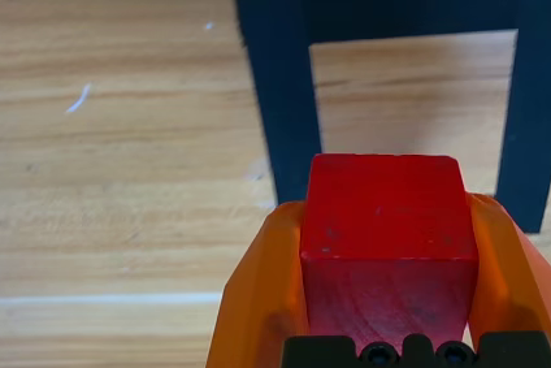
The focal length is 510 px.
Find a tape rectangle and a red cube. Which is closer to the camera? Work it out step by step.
Tape rectangle: pixel (541, 81), depth ≈ 16.2 cm
Red cube: pixel (389, 251), depth ≈ 11.6 cm
Comparison: 11.6 < 16.2
Closer: red cube
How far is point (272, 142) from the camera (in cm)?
17.8
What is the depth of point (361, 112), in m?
0.17
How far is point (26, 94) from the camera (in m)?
0.17
